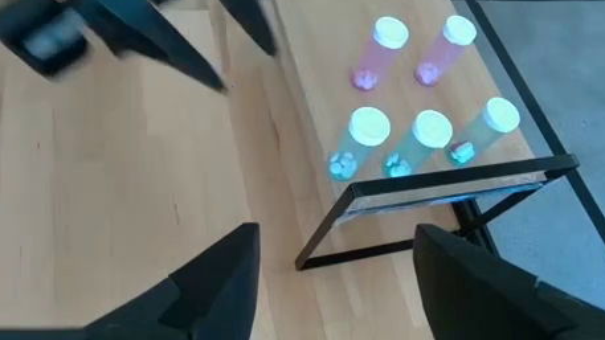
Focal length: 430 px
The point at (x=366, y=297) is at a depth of 44 centimetres.
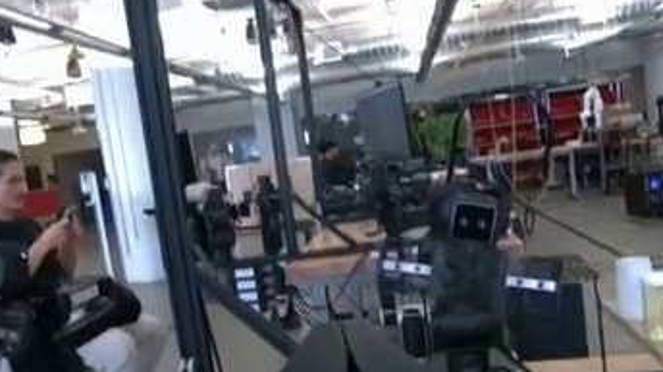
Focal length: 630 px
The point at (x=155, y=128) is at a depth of 86 centimetres.
